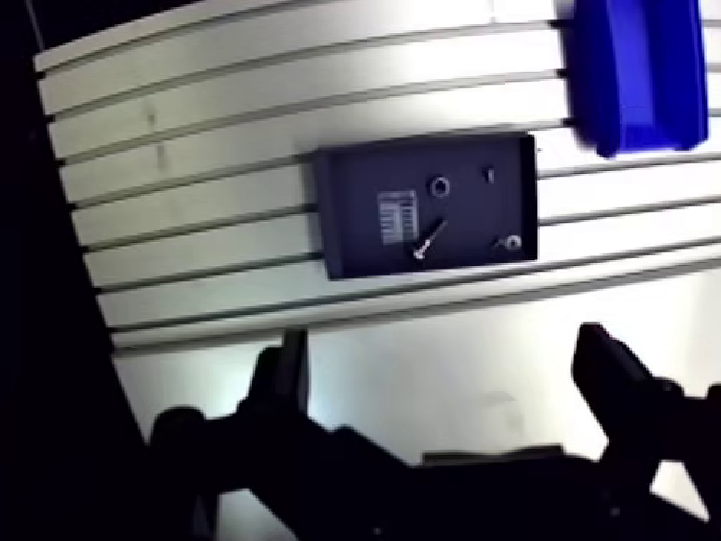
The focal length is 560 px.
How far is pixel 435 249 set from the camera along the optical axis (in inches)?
21.67

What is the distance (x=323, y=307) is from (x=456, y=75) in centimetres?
27.3

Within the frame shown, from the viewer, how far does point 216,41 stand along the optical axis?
48.4 centimetres

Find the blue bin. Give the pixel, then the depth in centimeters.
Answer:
(636, 74), 48.9 centimeters

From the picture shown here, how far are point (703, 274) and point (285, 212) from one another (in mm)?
479

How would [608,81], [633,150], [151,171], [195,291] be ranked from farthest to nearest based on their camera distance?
[195,291]
[151,171]
[633,150]
[608,81]

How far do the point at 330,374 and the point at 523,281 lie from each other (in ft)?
0.76

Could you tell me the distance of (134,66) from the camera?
0.49m

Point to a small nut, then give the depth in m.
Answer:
(441,187), 0.527 m

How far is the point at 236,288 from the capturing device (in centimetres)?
57.3

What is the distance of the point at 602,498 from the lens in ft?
0.26

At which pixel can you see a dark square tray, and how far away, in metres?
(351, 194), 0.532 metres

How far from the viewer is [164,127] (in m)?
0.51

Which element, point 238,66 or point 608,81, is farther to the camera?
point 238,66

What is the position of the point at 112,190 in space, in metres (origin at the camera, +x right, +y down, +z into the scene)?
(-0.259, -0.084, 0.534)

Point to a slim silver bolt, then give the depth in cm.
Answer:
[433, 238], 54.0 cm

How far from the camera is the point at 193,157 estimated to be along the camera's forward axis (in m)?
0.52

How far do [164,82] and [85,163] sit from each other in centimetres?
12.2

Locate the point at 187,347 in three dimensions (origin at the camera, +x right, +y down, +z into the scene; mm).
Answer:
(-191, 85, 587)

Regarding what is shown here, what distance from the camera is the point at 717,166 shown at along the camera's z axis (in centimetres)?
52.3

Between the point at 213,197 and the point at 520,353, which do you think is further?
the point at 520,353
